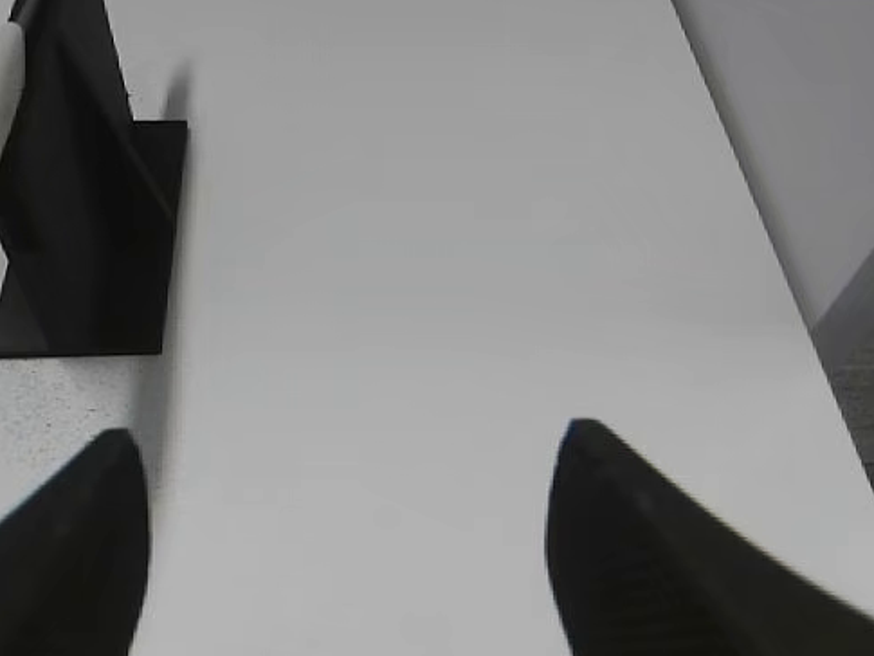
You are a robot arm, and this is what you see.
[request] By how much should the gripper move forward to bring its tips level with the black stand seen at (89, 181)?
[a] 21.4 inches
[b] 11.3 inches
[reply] b
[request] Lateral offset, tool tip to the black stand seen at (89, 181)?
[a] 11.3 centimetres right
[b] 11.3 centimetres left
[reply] b
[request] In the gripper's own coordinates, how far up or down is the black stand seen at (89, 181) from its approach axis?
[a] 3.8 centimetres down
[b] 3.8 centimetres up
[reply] a
